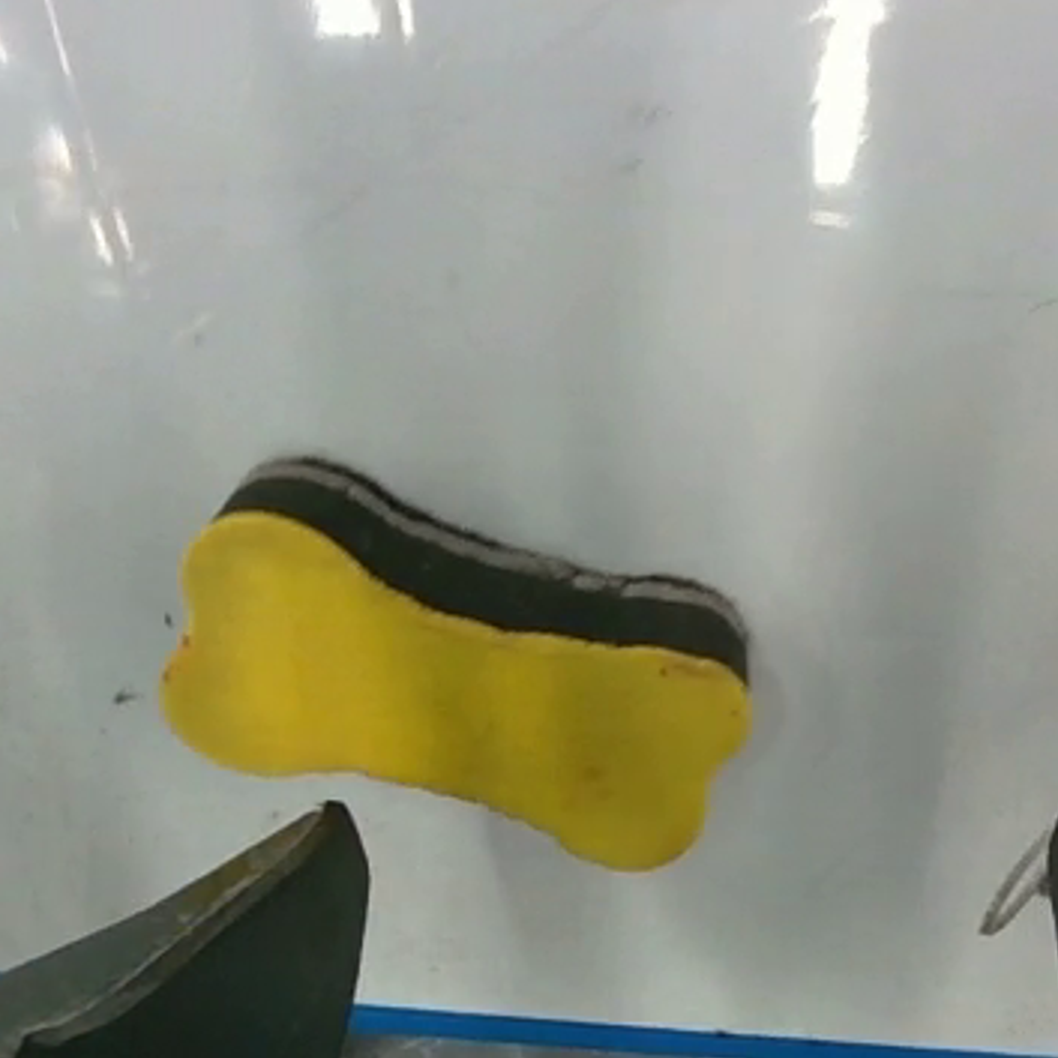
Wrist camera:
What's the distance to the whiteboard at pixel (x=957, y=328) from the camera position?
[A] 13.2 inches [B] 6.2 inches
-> B
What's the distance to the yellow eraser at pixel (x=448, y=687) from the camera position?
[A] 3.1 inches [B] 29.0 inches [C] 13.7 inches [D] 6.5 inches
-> D
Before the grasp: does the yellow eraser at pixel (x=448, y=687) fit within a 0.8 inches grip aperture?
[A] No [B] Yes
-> A
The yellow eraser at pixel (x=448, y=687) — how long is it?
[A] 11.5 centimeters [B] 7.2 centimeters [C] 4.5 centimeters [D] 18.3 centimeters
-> B
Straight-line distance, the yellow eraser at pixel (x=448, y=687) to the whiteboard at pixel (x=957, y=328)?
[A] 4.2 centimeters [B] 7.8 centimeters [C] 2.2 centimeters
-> B
